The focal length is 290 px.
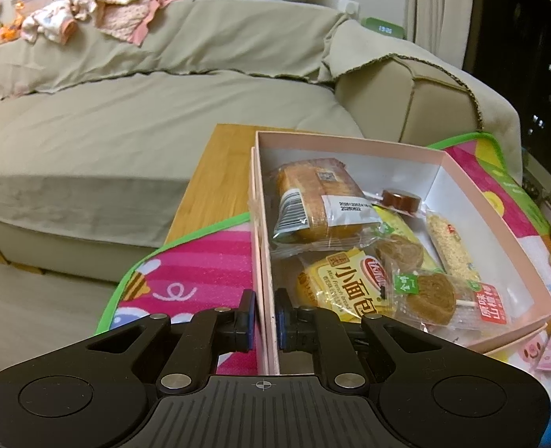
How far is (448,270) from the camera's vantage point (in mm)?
204

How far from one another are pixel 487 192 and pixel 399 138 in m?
0.169

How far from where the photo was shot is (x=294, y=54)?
854 millimetres

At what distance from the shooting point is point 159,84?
28.76 inches

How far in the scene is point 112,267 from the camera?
0.633m

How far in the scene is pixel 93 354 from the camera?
61 mm

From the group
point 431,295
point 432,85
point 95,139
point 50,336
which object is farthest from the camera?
point 50,336

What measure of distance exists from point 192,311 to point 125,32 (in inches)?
40.26

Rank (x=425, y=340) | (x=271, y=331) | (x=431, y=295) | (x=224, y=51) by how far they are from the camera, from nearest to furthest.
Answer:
1. (x=425, y=340)
2. (x=271, y=331)
3. (x=431, y=295)
4. (x=224, y=51)

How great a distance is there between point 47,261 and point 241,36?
0.905 m

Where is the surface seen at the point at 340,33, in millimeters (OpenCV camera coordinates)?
(195, -551, 718)

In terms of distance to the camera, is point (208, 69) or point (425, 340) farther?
point (208, 69)

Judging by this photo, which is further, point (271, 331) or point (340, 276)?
point (340, 276)

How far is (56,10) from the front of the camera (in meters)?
0.634

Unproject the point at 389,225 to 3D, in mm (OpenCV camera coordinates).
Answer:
(92, 2, 229)

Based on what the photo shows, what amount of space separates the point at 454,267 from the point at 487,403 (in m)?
0.182

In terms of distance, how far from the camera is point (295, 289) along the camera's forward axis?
0.177 metres

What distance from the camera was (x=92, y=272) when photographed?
0.655 m

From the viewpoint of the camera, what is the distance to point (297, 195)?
0.192 m

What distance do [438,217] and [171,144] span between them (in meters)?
0.455

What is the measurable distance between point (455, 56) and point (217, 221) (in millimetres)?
816

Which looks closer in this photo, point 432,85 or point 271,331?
point 271,331

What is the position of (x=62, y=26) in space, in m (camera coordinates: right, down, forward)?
(-0.737, -0.699, 0.657)
